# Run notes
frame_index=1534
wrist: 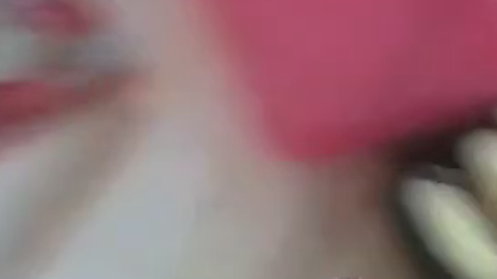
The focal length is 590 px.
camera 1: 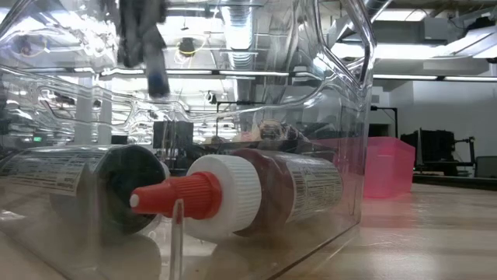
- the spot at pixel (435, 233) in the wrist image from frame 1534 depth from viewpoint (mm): 291
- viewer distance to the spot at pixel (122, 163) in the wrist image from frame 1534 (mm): 333
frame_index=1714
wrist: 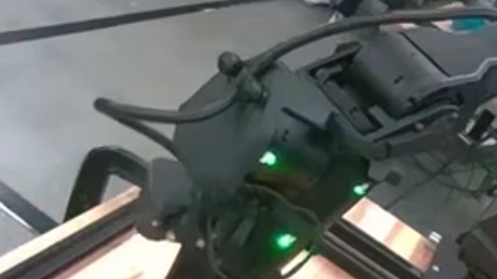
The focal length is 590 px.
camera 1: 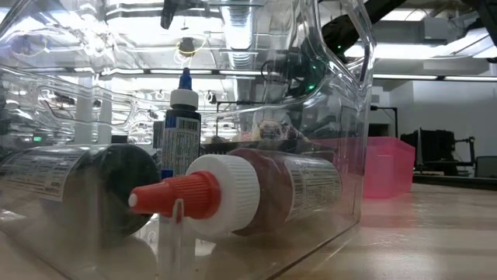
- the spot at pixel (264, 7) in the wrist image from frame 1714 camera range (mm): 4425
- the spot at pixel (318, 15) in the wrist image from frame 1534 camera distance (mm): 408
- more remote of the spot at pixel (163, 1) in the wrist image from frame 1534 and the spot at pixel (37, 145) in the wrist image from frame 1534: spot at pixel (163, 1) in the wrist image from frame 1534
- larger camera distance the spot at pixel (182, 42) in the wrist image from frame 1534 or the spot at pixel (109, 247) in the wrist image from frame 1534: spot at pixel (182, 42) in the wrist image from frame 1534
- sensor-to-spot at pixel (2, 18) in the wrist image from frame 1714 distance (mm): 2838
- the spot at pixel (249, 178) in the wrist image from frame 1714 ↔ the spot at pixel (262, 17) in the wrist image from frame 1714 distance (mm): 4018
